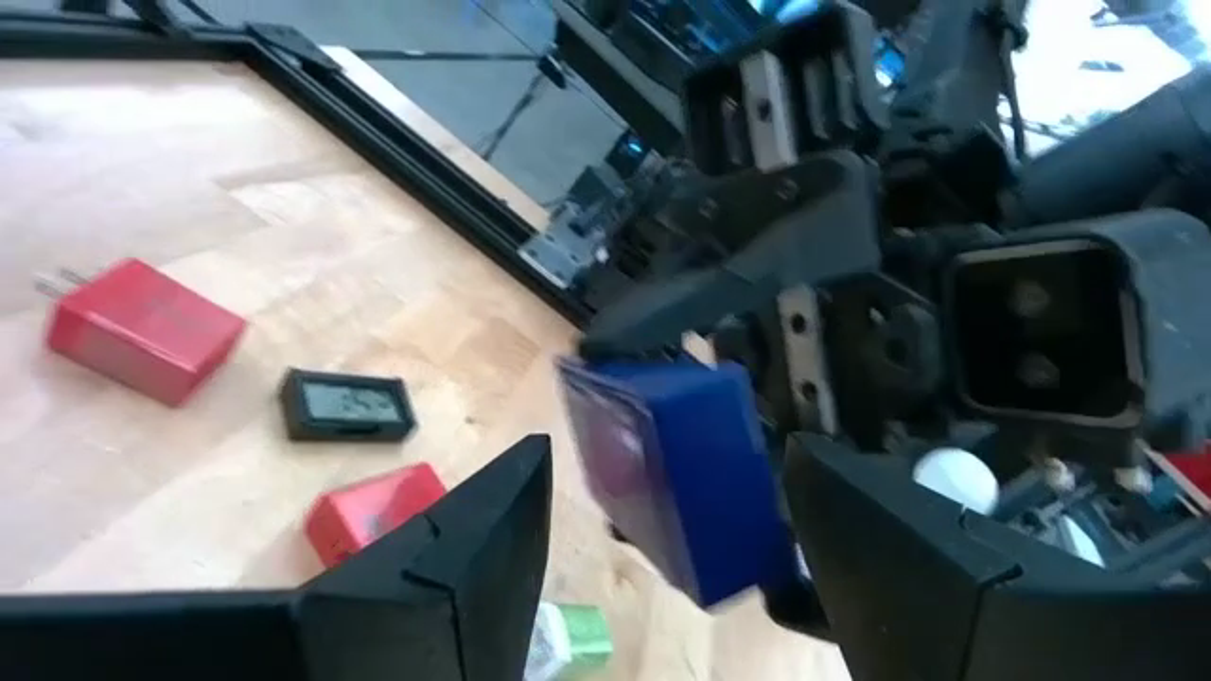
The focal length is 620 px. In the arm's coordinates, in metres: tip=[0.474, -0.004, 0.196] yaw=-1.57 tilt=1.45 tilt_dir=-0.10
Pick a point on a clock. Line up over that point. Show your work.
Clock: at (674, 471)
Going straight down, the gripper lands at: (636, 482)
Gap right in the image: about -0.004 m
Gap up in the image: about -0.013 m
Image right, in the arm's axes = (cos(yaw), sin(yaw)) = (cos(-1.57), sin(-1.57)) = (0.001, -1.000)
Image up, in the arm's axes = (-sin(yaw), cos(yaw)) = (1.000, 0.001)
Move = gap right * image right + gap up * image up = -0.004 * (0.001, -1.000) + (-0.013) * (1.000, 0.001) = (-0.013, 0.004) m
Goal = tip + move = (0.474, -0.004) + (-0.013, 0.004) = (0.461, 0.000) m
Length of the move = sqrt((-0.013)^2 + 0.004^2) = 0.014 m
Lined up before the move (within 0.02 m)? 0.014 < 0.02, so yes
